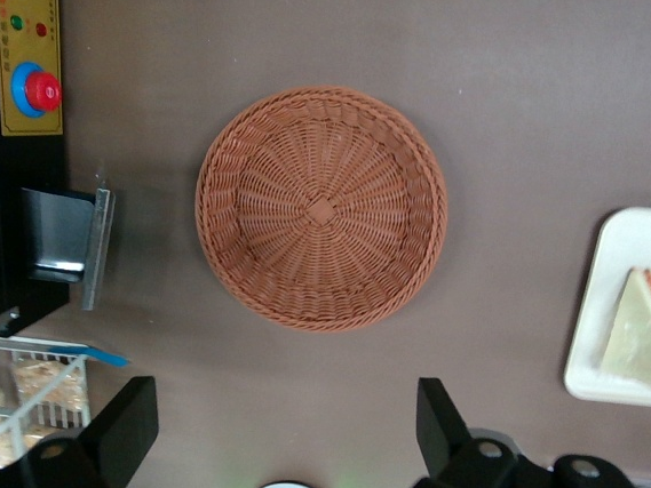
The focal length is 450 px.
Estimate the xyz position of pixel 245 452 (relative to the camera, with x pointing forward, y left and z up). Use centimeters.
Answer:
(69.4, 12.6, -32.7)

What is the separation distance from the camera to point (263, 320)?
0.623 meters

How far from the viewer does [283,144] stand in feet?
1.759

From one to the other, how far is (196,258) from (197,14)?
305 mm

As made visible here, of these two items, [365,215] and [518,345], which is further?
[518,345]

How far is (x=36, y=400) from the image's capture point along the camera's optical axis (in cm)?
57.8

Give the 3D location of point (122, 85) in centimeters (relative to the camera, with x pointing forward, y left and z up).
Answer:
(54.7, 25.2, 19.8)

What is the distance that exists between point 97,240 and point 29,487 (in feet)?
1.590

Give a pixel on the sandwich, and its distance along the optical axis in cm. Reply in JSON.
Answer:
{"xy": [645, 328], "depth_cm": 57.2}

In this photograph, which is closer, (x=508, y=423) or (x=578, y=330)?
(x=578, y=330)

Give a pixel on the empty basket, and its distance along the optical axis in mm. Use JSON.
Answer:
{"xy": [320, 208], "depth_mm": 551}

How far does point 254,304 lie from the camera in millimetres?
559

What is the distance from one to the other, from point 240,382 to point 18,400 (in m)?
0.361

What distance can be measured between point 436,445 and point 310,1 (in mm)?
505

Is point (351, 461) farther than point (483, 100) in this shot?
Yes

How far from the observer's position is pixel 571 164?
1.726 feet

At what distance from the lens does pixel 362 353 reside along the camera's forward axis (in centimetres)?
62.5

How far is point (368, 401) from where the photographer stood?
0.647 m

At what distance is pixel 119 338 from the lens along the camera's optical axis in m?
0.655
